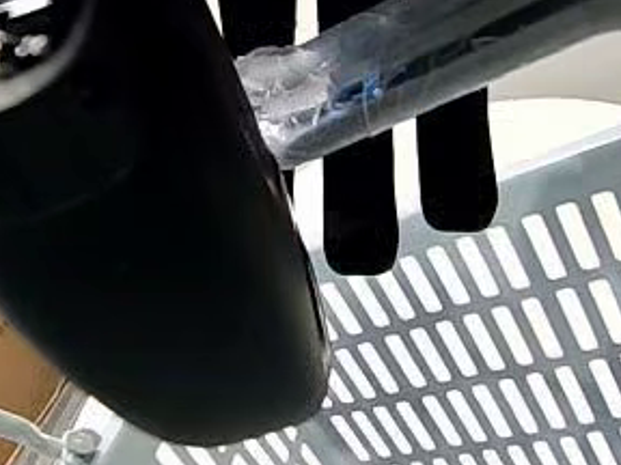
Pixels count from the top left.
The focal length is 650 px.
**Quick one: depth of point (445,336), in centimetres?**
~31 centimetres

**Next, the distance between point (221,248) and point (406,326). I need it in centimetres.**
~25 centimetres

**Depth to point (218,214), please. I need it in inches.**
~3 inches

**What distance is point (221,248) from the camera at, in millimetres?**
~69 millimetres

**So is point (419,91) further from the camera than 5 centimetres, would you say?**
Yes

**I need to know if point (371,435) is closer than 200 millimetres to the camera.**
No

